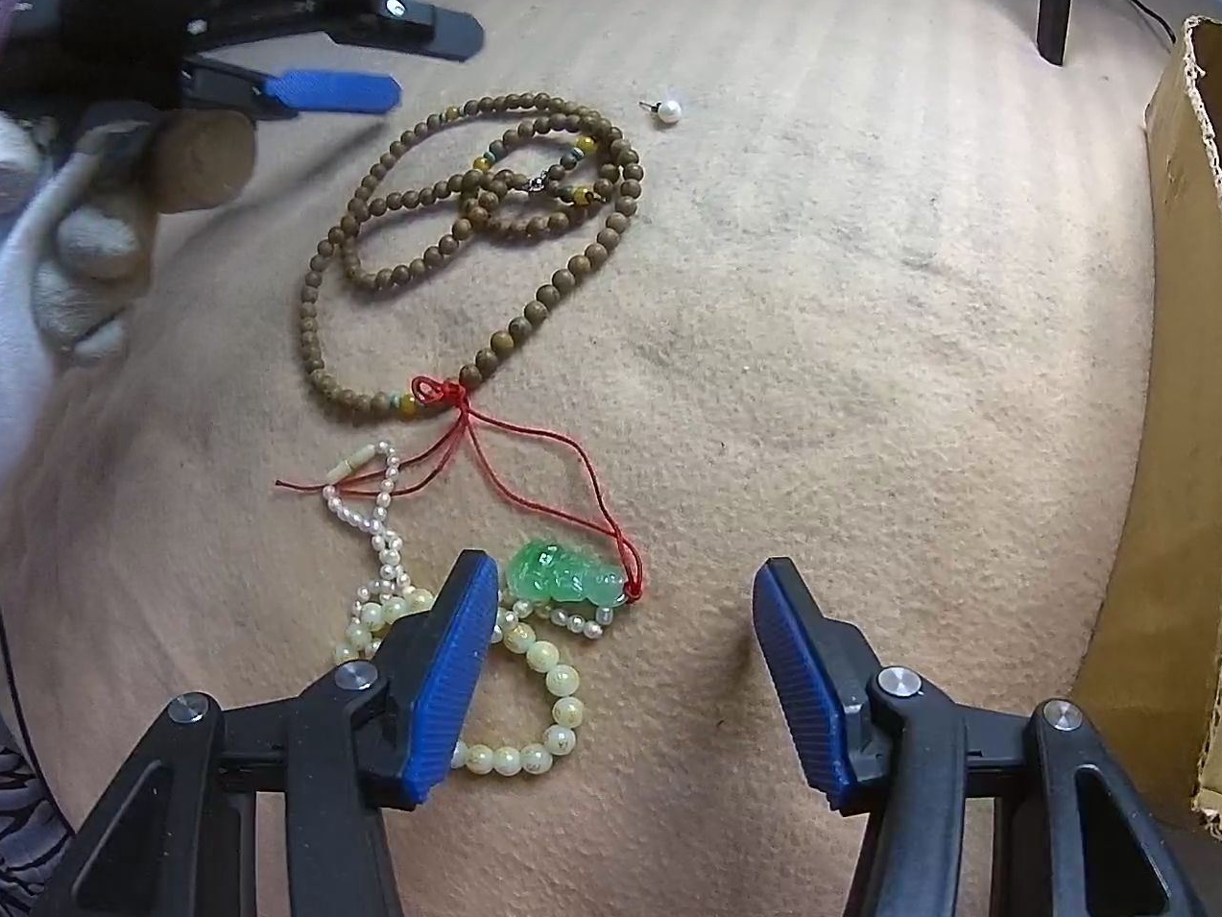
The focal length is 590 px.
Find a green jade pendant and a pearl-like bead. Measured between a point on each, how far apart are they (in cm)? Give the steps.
Green jade pendant: at (545, 571), depth ≈ 13.8 cm
Pearl-like bead: at (562, 680), depth ≈ 12.9 cm
Difference across the image ≈ 2.5 cm
Depth difference = 13.8 − 12.9 = 0.9 cm
Straight-line distance = √(difference across the image² + depth difference²) = √(2.5² + 0.9²) = 2.7 cm
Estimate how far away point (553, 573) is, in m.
0.14
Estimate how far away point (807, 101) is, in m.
0.18
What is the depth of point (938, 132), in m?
0.17
